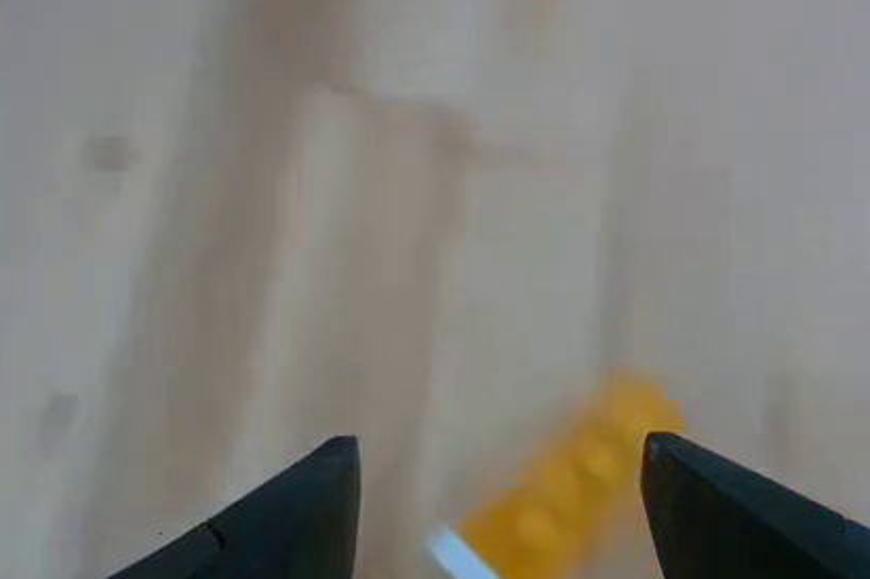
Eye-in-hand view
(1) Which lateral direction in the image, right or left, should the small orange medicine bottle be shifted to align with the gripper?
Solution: left
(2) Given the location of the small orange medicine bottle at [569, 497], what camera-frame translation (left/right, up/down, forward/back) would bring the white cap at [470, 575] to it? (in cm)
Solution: 2.4 cm right; 1.8 cm up; 0.4 cm forward
